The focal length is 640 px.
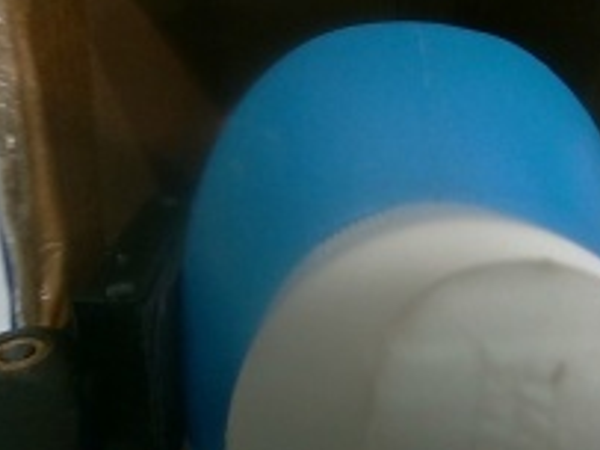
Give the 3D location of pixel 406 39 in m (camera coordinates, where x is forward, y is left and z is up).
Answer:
(0.074, -0.012, 0.022)

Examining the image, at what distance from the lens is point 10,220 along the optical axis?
3.32 inches

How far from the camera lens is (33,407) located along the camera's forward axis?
0.063 meters

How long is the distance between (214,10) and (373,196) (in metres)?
0.187

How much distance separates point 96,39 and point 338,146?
0.059m

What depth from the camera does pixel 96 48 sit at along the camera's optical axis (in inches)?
4.24

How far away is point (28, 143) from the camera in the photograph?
0.084 metres

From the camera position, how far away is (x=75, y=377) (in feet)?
0.221

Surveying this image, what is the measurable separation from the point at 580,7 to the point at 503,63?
0.152 ft

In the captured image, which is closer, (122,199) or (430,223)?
(430,223)

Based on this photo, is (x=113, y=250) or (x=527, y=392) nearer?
(x=527, y=392)

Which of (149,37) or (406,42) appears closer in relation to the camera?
(406,42)

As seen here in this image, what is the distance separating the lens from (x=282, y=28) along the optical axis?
0.772 ft

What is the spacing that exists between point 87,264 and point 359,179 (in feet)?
0.125

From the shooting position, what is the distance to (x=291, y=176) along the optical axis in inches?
2.79

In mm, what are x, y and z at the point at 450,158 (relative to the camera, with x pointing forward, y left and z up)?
(68, -16, 7)

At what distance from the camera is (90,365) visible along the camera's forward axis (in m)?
0.071

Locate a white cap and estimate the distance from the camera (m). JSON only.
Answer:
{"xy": [471, 392], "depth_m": 0.055}
